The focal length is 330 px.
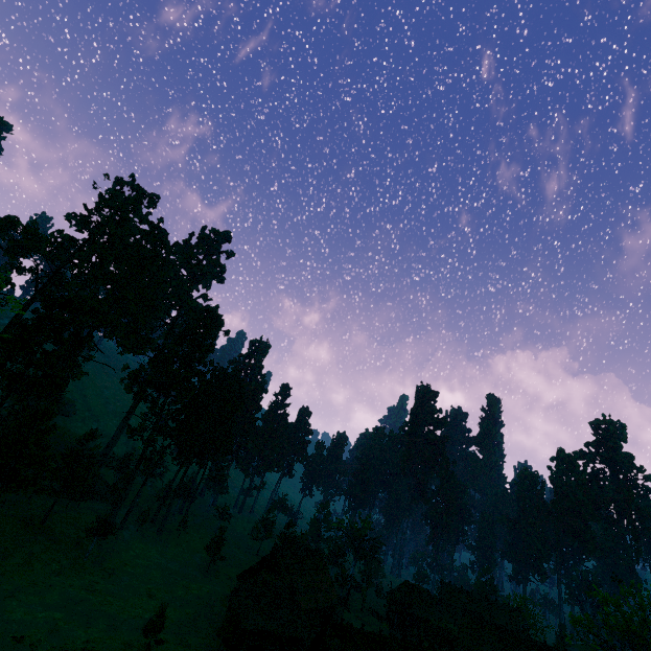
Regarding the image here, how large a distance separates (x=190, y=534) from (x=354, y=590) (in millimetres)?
36381

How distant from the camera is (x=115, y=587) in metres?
36.1

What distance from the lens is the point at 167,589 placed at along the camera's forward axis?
39.1 meters

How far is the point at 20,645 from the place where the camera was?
23702 millimetres

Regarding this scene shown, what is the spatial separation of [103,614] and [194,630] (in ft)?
28.9

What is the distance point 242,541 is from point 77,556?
3685 cm

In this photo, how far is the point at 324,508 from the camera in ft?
254

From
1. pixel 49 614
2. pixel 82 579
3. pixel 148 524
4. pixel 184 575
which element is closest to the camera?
pixel 49 614

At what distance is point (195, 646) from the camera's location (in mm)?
31025

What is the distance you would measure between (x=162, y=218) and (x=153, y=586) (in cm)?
5781

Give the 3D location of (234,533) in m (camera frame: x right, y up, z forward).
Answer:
(-19.14, -43.64, 70.36)

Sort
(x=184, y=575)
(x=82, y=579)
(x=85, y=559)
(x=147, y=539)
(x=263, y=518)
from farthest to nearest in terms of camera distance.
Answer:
(x=263, y=518)
(x=147, y=539)
(x=184, y=575)
(x=85, y=559)
(x=82, y=579)

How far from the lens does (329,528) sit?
248 ft

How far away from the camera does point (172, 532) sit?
194 feet

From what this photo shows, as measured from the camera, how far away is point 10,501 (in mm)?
41903

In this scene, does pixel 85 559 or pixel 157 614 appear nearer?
pixel 157 614

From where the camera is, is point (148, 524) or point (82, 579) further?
point (148, 524)

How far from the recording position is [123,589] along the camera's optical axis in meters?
36.1

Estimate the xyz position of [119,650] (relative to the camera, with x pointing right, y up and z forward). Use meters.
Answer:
(-16.56, -26.10, 26.86)

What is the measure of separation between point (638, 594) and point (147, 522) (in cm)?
6855

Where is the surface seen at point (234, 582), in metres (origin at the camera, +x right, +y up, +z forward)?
(-13.48, -38.00, 49.57)

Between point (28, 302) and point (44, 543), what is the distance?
34.7 metres

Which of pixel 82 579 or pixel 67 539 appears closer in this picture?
pixel 82 579
